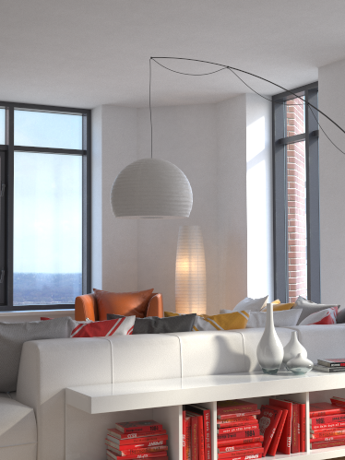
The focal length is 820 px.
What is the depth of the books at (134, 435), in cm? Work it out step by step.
Opposite edges: (108, 434), (167, 435)
Real size ≈ 30.5 cm
Apparent size = √((167 − 108)² + (435 − 434)²) = 59 px
Distance from the camera = focal length × real size ÷ apparent size = 820 × 30.5 ÷ 59 = 423.9 cm
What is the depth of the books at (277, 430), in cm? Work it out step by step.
Opposite edges: (277, 407), (274, 455)
Real size ≈ 26.7 cm
Apparent size = √((277 − 274)² + (455 − 407)²) = 48 px
Distance from the camera = focal length × real size ÷ apparent size = 820 × 26.7 ÷ 48 = 456.1 cm
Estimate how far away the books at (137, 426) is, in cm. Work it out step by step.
Opposite edges: (116, 429), (162, 425)
Real size ≈ 23.9 cm
Apparent size = √((162 − 116)² + (429 − 425)²) = 46 px
Distance from the camera = focal length × real size ÷ apparent size = 820 × 23.9 ÷ 46 = 426.0 cm
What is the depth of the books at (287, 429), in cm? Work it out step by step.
Opposite edges: (281, 399), (290, 453)
Real size ≈ 30.9 cm
Apparent size = √((290 − 281)² + (453 − 399)²) = 55 px
Distance from the camera = focal length × real size ÷ apparent size = 820 × 30.9 ÷ 55 = 460.7 cm
